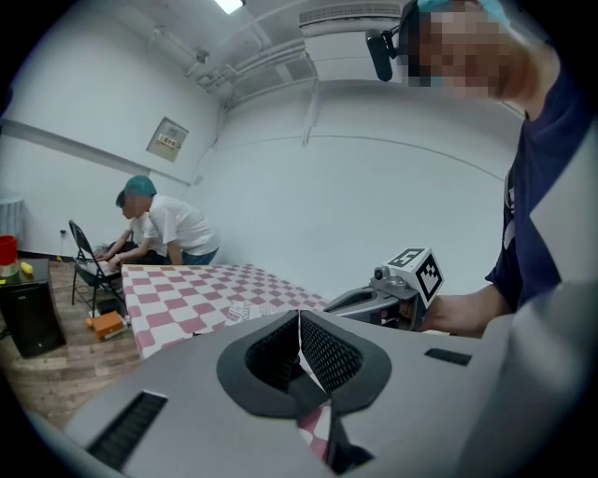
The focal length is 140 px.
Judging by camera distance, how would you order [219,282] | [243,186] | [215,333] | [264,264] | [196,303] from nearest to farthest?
[215,333], [196,303], [219,282], [264,264], [243,186]

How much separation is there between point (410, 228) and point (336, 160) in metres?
0.80

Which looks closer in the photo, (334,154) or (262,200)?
(334,154)

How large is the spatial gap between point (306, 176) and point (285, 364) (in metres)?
1.29

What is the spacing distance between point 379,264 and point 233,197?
1627 millimetres

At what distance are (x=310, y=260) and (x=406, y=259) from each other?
0.93 m

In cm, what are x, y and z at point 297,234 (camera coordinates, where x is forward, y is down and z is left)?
(117.0, -4.0, 0.3)

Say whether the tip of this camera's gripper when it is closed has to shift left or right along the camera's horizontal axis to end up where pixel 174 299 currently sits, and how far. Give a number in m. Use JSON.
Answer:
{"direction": "left", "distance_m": 0.499}

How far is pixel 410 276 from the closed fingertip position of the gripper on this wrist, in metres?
0.15

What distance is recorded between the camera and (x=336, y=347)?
65 mm

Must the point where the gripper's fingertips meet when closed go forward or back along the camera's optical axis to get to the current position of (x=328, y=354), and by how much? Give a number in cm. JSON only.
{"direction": "back", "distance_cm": 4.2}

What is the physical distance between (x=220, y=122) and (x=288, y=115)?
1463 mm

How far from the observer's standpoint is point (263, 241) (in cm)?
129.7

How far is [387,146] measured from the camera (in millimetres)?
936

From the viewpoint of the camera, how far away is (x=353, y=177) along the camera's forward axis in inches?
40.50

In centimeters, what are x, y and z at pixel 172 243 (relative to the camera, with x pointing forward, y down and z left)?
(77.5, 2.5, 85.7)

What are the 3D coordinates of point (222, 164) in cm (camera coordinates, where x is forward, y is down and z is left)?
(172.0, -106.3, 106.2)

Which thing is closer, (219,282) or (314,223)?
(219,282)

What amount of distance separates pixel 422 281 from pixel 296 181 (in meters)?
1.24

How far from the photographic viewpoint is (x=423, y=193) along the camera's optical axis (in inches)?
32.05

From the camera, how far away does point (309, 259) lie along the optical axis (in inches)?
43.77

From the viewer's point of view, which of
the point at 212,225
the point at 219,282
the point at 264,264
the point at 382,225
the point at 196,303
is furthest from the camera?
the point at 264,264

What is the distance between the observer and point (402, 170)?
884 mm

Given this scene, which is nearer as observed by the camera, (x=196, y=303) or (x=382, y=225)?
(x=196, y=303)

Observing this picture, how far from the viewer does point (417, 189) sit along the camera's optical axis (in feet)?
2.74

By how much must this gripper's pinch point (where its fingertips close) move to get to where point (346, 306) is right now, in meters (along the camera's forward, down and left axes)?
(0.079, 0.045, -0.063)

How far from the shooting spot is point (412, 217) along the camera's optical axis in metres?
0.84
